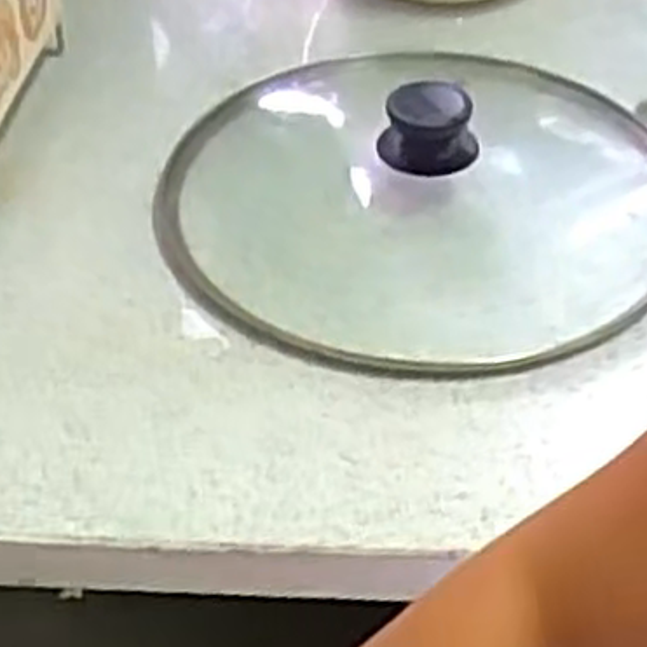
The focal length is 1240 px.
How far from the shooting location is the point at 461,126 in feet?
2.462

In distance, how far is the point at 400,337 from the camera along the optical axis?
69.5cm

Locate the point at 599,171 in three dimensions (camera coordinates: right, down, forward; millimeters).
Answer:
(221, -122, 984)

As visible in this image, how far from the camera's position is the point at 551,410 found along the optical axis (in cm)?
66.3

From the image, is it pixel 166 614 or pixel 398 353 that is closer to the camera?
pixel 166 614

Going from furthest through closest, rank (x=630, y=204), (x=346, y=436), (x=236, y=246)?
(x=630, y=204), (x=236, y=246), (x=346, y=436)

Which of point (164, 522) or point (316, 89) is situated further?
point (316, 89)

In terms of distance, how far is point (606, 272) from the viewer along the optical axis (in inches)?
29.12

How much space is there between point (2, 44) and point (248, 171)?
0.584 feet

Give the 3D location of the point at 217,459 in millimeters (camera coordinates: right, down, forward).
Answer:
(-53, 67, 630)

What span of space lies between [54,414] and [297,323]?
141 mm

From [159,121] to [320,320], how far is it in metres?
0.275

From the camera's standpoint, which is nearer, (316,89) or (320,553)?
(320,553)

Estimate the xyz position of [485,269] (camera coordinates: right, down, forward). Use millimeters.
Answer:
(97, -33, 740)

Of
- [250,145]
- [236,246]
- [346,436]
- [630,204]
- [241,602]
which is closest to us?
[241,602]

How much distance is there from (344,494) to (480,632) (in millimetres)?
243

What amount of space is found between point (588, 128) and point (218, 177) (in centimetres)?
31.9

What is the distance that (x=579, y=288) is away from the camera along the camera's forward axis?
28.50 inches

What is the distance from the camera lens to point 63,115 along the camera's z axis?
862mm

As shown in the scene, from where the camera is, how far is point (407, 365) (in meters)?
0.678

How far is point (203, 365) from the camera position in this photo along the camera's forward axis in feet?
2.255

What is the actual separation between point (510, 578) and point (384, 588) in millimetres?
211

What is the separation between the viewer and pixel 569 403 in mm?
667
